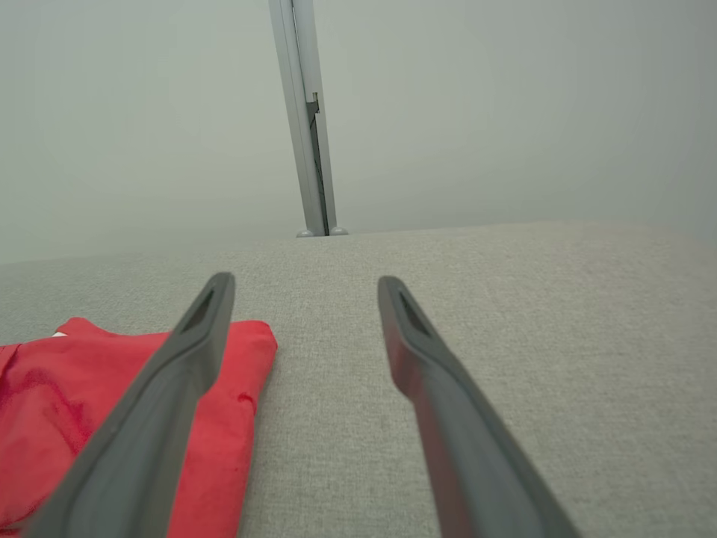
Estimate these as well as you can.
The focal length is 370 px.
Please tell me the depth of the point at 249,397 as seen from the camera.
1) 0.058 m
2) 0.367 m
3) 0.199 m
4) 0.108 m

3

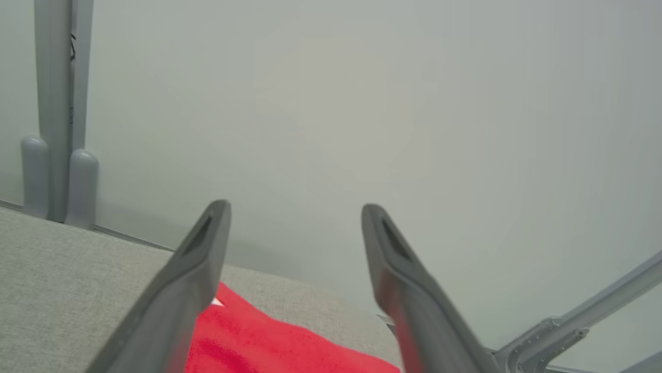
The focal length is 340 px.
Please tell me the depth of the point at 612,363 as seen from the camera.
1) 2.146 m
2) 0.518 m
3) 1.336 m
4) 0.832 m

4

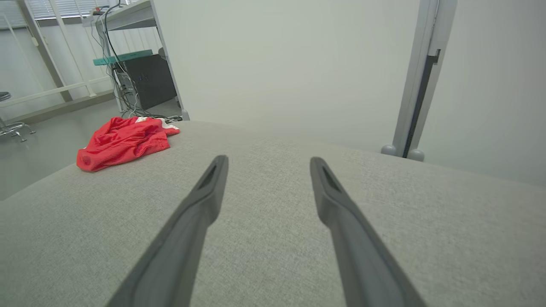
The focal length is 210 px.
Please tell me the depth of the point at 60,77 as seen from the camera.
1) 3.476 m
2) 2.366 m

2

